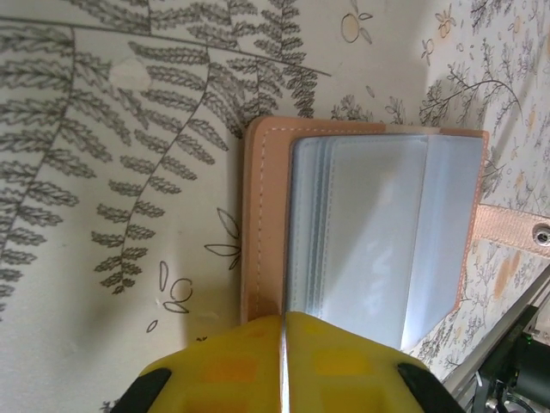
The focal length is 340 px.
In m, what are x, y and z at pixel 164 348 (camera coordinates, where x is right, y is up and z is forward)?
(-0.027, -0.033, 0.079)

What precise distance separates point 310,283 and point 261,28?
67mm

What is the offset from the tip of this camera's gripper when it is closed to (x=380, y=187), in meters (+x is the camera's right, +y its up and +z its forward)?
(0.031, 0.041, 0.014)

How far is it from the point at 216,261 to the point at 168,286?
0.043 ft

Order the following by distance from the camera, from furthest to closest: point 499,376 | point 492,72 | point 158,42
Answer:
point 499,376
point 492,72
point 158,42

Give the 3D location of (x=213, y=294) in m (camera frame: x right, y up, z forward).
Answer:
(-0.016, -0.022, 0.085)

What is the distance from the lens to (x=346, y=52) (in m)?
0.10

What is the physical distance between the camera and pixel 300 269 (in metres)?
0.09

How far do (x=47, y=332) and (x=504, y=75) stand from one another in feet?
0.81

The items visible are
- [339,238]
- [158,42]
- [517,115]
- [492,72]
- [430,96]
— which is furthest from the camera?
[517,115]

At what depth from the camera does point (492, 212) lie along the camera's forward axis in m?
0.19

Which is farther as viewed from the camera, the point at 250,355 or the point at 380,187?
the point at 380,187

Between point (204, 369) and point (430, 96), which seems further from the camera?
point (430, 96)

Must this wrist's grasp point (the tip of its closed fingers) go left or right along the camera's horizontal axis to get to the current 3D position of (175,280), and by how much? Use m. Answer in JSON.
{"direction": "left", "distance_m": 0.025}

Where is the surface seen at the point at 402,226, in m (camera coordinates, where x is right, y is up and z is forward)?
(0.046, -0.007, 0.123)

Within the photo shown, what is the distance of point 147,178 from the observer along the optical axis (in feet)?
0.22

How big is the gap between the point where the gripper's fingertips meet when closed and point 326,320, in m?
0.02

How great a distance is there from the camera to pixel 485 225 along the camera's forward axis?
0.20 meters

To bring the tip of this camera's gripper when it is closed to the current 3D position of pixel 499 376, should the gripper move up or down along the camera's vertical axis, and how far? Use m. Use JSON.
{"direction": "down", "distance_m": 0.137}

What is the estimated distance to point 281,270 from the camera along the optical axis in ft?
0.29

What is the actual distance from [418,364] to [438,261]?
0.11 metres

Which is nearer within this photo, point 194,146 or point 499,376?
point 194,146

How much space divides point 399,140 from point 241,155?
0.06 metres

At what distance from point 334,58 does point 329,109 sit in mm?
15

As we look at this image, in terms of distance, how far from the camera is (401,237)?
0.408 feet

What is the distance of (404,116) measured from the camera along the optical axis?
0.13 m

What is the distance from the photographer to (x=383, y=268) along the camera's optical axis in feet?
0.39
